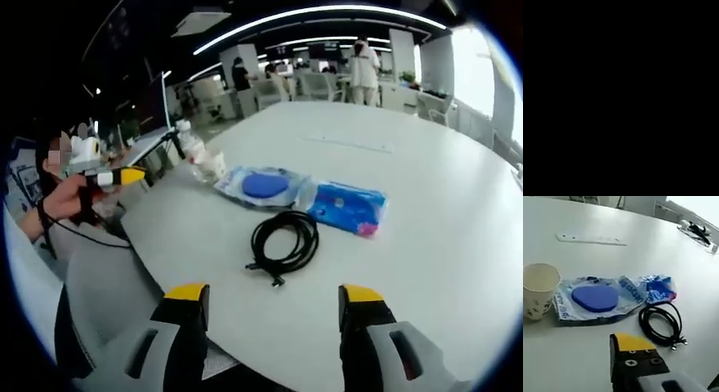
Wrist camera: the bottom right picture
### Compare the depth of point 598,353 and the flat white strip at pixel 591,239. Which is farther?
the flat white strip at pixel 591,239

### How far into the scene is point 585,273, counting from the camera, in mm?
444 mm

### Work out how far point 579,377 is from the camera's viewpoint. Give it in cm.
24.2 cm

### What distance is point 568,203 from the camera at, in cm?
93.8 cm

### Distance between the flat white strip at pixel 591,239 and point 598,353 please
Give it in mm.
457 mm

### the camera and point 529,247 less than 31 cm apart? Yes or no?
no

